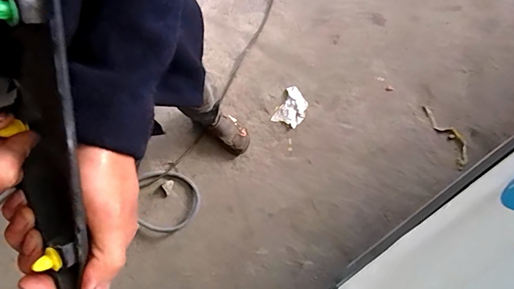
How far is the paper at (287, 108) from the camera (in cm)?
143.2
